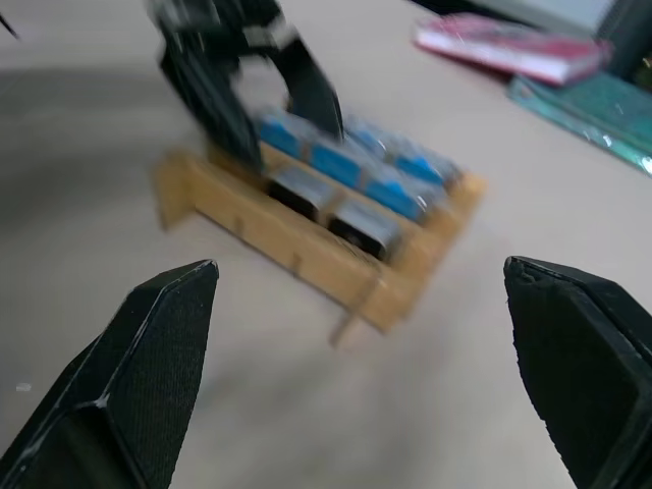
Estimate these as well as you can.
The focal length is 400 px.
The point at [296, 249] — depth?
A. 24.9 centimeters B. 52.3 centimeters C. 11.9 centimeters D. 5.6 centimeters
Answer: A. 24.9 centimeters
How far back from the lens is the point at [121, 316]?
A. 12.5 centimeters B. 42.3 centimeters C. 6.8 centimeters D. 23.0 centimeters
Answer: C. 6.8 centimeters
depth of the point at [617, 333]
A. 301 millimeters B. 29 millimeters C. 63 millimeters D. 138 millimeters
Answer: C. 63 millimeters
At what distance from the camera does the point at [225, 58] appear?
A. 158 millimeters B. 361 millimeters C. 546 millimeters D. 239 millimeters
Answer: D. 239 millimeters
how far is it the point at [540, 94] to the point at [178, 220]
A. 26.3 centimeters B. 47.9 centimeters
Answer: B. 47.9 centimeters
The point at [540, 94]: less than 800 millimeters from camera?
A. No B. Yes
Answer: B. Yes
